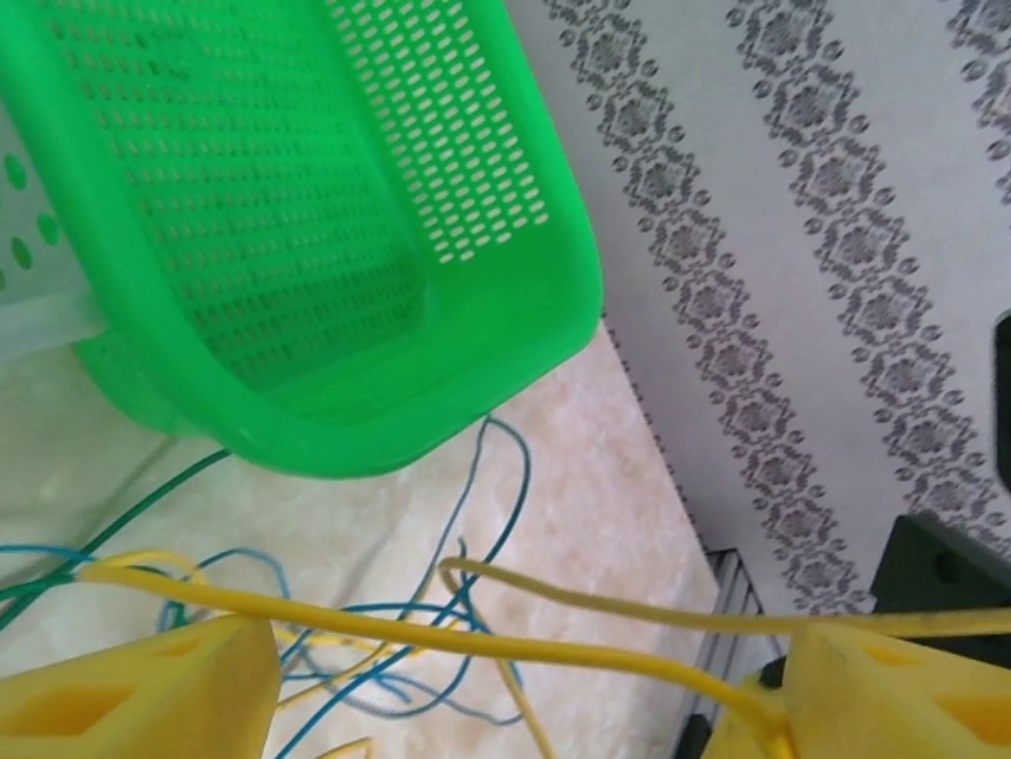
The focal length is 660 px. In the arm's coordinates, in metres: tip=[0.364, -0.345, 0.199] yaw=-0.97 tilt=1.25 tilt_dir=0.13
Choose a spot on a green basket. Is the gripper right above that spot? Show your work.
Green basket: at (315, 197)
Spot straight below the gripper: (19, 725)
Offset right in the picture: about 0.036 m
Offset up in the picture: about 0.241 m
Picture right, in the arm's axes = (cos(yaw), sin(yaw)) = (cos(-0.97), sin(-0.97)) = (0.565, -0.825)
Picture up, in the arm's axes = (-sin(yaw), cos(yaw)) = (0.825, 0.565)
Move = offset right * picture right + offset up * picture up = 0.036 * (0.565, -0.825) + 0.241 * (0.825, 0.565) = (0.219, 0.106) m
Goal = tip + move = (0.364, -0.345) + (0.219, 0.106) = (0.583, -0.239) m
Length of the move = sqrt(0.219^2 + 0.106^2) = 0.243 m
Lined up (within 0.02 m)? 0.243 >= 0.02, so no
